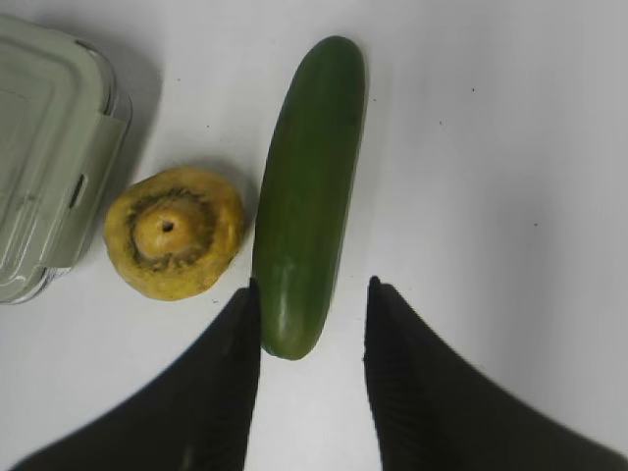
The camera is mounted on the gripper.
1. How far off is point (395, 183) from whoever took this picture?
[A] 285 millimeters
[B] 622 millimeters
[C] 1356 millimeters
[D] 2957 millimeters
[A] 285 millimeters
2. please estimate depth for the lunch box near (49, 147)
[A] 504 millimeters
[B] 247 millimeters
[B] 247 millimeters
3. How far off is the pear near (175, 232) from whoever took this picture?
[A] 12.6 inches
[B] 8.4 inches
[B] 8.4 inches
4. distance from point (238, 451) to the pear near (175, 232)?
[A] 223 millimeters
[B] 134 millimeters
[B] 134 millimeters
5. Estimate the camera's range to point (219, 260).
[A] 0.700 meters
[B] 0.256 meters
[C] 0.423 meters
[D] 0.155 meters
[B] 0.256 meters
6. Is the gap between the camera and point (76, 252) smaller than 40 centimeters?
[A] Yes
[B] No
[A] Yes
